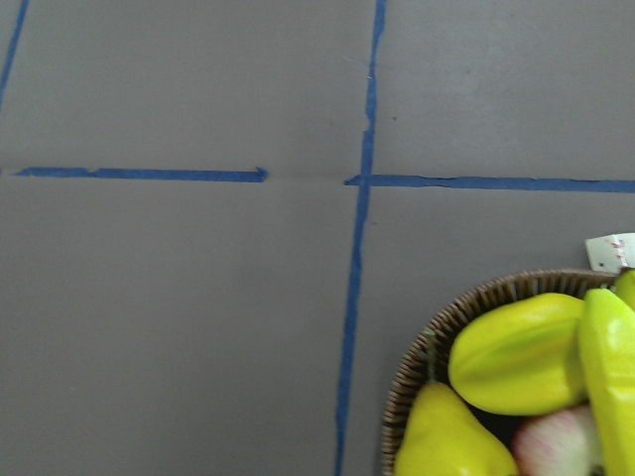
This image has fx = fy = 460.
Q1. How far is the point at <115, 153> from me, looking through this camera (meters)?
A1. About 0.442 m.

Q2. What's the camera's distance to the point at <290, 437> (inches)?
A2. I'd estimate 13.9 in.

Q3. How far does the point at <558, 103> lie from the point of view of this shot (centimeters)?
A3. Around 37.5 cm.

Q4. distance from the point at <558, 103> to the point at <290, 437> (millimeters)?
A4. Estimated: 343 mm.

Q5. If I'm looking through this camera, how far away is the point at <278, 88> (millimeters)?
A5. 426 mm from the camera.

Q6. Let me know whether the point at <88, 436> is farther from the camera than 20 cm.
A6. yes

